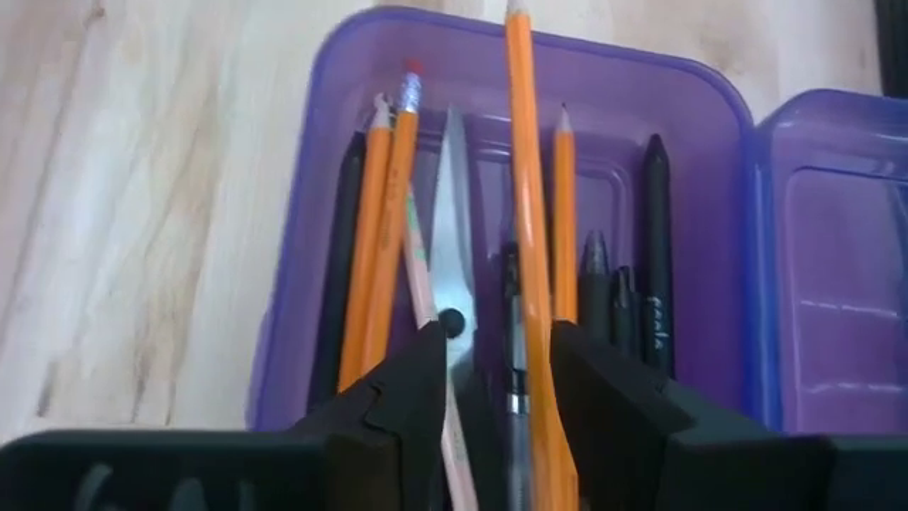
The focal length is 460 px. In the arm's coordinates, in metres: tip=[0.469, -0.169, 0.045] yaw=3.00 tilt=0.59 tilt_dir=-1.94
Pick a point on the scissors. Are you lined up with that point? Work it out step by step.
Scissors: at (451, 213)
Where the gripper would land: (470, 342)
Gap right in the picture ≈ -0.005 m
Gap up in the picture ≈ 0.045 m
Picture right, in the arm's axes = (cos(yaw), sin(yaw)) = (cos(3.00), sin(3.00)) = (-0.990, 0.141)
Picture up, in the arm's axes = (-sin(yaw), cos(yaw)) = (-0.141, -0.990)
Move = gap right × picture right + gap up × picture up = -0.005 × (-0.990, 0.141) + 0.045 × (-0.141, -0.990) = (-0.001, -0.045) m
Target = tip + move = (0.469, -0.169) + (-0.001, -0.045) = (0.468, -0.214) m
Length of the move = √((-0.001)² + (-0.045)²) = 0.045 m
Lined up (within 0.02 m)? 0.045 ≥ 0.02, so no
